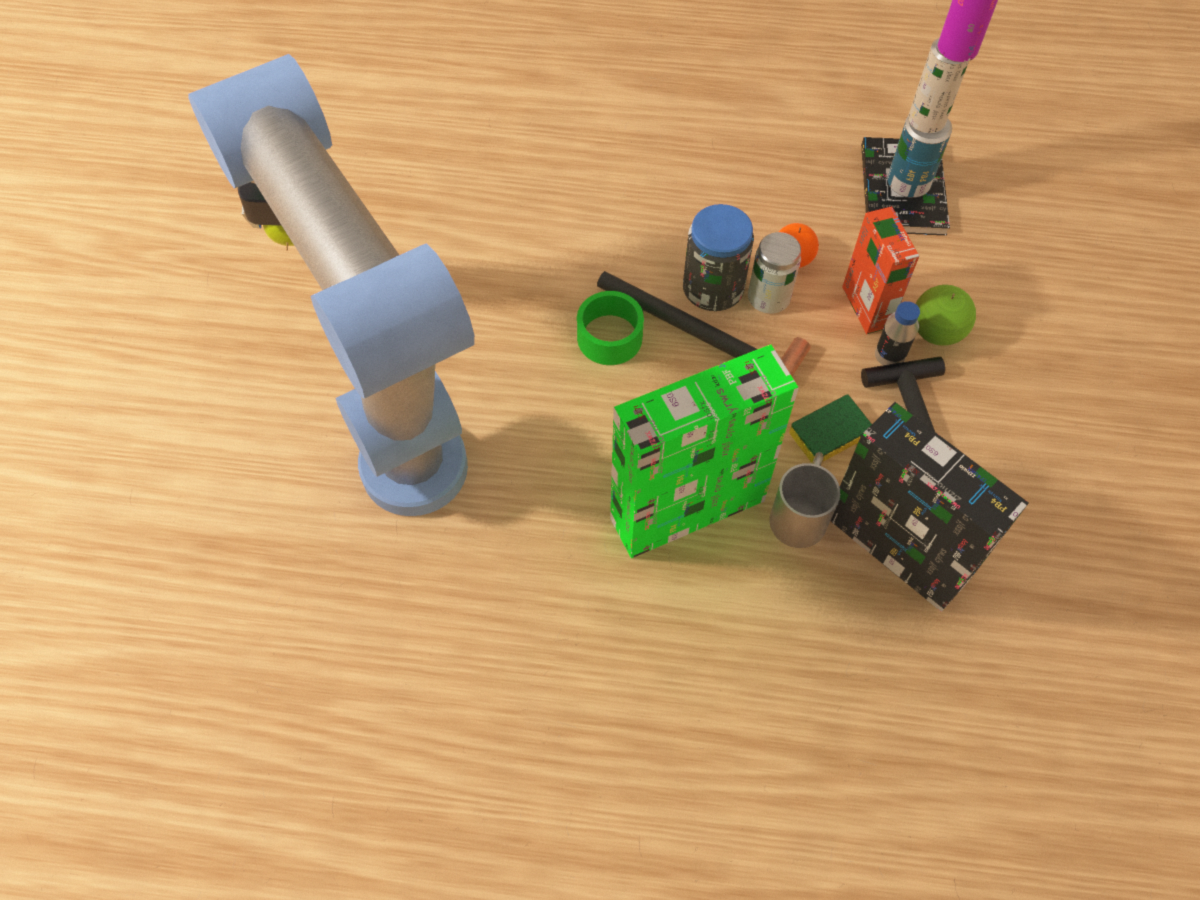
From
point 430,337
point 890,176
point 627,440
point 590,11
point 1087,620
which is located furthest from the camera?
point 590,11

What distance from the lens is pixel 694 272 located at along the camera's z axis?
62.12 inches

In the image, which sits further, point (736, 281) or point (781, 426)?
point (736, 281)

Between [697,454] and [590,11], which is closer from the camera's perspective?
[697,454]

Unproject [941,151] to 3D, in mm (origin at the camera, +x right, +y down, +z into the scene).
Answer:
(486, -425, 1636)

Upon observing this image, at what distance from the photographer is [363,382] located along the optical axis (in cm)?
103.4

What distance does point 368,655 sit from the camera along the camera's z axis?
1396 millimetres

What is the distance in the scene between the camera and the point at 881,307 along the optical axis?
1.567 metres

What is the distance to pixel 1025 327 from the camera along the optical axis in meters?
1.628

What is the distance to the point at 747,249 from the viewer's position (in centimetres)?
154.1

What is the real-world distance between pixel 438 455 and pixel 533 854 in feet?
1.625

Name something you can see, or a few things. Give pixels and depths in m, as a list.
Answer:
- can (936, 92): 1.545 m

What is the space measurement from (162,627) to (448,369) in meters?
0.498

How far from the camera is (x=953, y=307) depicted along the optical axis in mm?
1551

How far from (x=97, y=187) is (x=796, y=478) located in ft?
3.730

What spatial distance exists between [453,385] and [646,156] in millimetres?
497

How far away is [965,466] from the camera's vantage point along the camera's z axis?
1271mm

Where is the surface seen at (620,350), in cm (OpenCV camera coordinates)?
(2.8, -13.6, 156.5)
